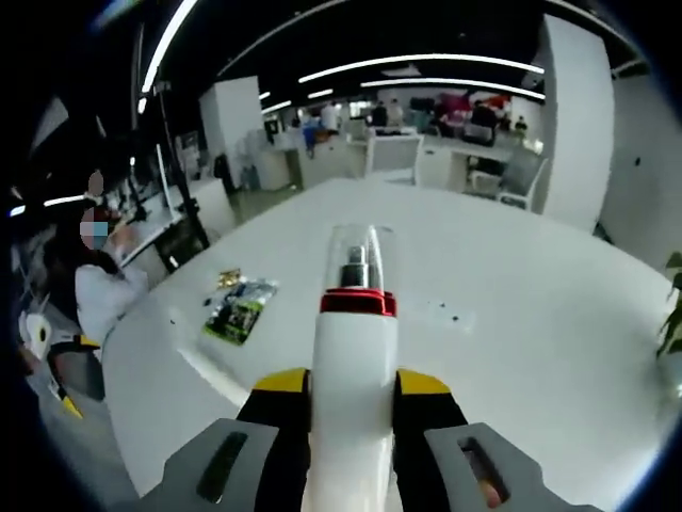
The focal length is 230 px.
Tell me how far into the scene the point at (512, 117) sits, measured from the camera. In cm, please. 308.0 cm.
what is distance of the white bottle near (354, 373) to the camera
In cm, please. 8.6 cm.
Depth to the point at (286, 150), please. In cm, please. 329.5 cm.
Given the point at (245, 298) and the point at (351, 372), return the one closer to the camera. The point at (351, 372).
